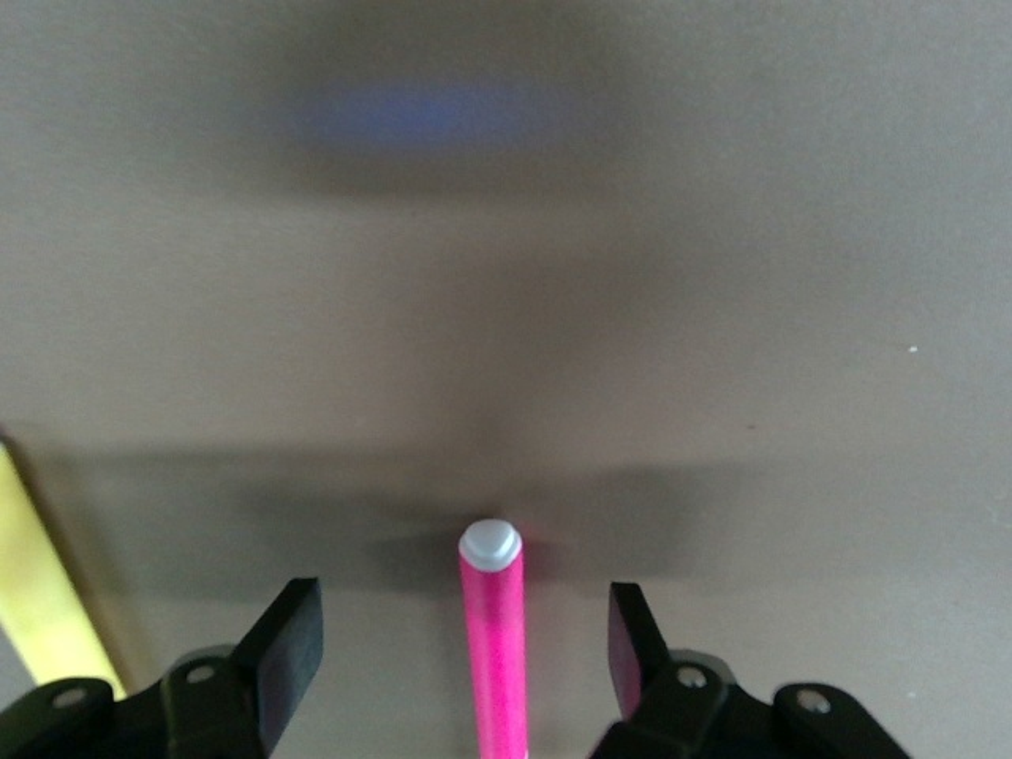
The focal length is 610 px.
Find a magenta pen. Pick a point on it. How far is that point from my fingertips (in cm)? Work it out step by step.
Where the fingertips would meet: pixel (469, 604), depth ≈ 16.4 cm
Magenta pen: pixel (490, 544), depth ≈ 15.0 cm
Forward = object depth - fingertip depth = 15.0 - 16.4 = -1.4 cm
Right of the fingertips ≈ 0.6 cm
Down from the fingertips ≈ -2.0 cm
Total distance = √(forward² + right² + down²) = √((-1.4)² + 0.6² + (-2.0)²) = 2.5 cm
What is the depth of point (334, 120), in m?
0.11
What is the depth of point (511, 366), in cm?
13.4
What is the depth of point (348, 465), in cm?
14.5
